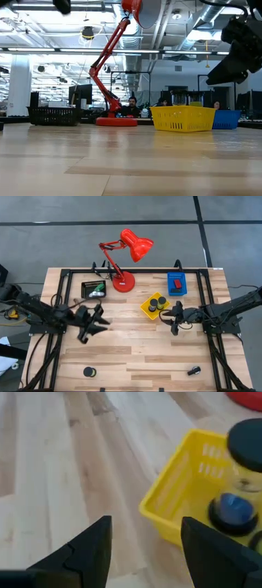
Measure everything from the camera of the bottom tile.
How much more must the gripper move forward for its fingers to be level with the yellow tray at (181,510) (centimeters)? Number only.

11.8

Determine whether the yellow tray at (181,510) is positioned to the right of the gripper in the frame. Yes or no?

Yes

